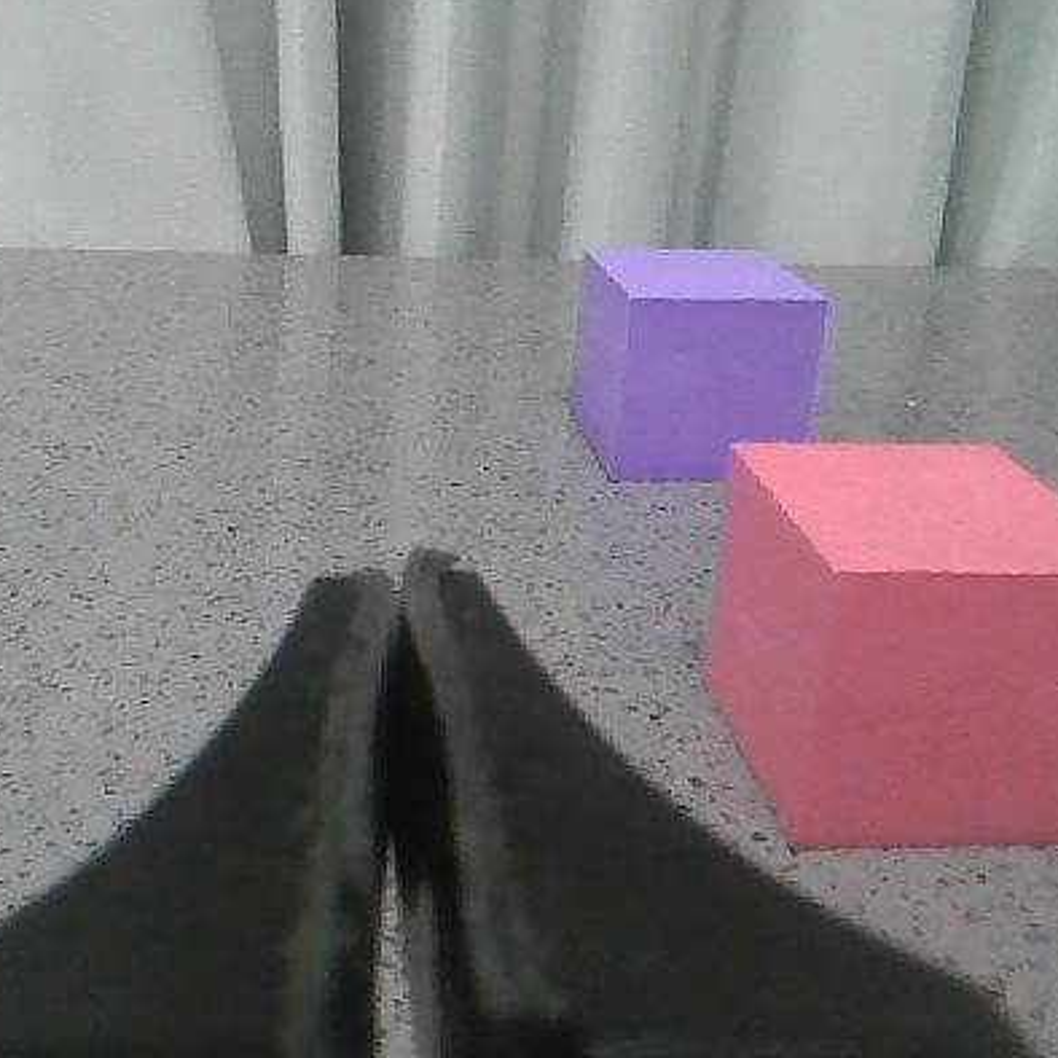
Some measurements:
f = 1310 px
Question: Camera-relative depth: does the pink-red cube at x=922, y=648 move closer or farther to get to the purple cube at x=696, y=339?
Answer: farther

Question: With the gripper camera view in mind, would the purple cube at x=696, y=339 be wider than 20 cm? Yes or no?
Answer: no

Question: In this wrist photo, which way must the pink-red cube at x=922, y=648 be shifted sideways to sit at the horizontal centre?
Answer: left

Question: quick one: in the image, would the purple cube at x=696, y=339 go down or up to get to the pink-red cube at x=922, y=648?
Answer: down

